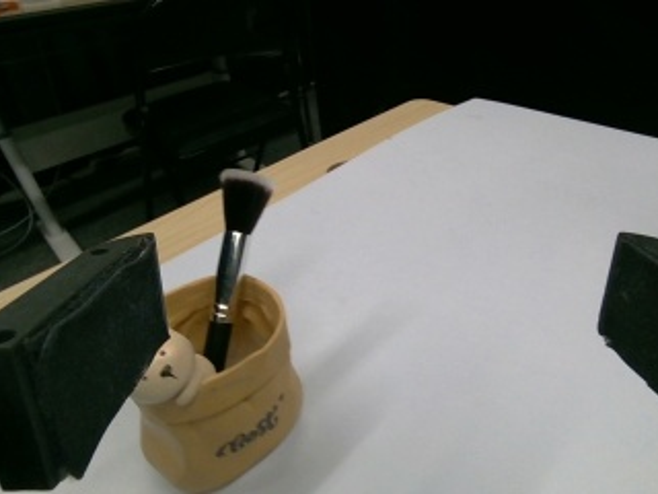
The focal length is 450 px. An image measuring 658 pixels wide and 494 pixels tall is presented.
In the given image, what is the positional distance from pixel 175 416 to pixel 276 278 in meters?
0.165

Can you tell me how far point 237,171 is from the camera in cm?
22.6

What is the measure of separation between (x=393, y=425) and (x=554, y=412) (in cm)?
8.9

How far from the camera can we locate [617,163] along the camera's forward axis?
0.456 meters

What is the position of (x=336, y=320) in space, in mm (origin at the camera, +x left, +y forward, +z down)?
(-5, 305, 50)

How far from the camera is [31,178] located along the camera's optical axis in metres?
1.370

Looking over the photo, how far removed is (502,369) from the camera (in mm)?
263

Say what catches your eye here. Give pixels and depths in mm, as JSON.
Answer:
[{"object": "brush", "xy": [229, 274], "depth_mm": 224}, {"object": "holder", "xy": [223, 410], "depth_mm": 193}]

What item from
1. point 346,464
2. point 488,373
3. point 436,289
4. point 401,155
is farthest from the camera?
point 401,155

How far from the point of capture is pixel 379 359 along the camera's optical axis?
27.5cm

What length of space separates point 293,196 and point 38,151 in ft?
4.338

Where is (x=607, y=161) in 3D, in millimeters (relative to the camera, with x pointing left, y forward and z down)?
(-300, 463, -92)

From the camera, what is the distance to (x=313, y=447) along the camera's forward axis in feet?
0.761

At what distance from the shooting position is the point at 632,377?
0.823 ft

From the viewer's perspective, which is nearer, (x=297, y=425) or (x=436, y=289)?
(x=297, y=425)

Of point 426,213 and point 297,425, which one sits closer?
point 297,425

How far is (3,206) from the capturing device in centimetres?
162.9

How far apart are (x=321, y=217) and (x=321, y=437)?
8.45 inches
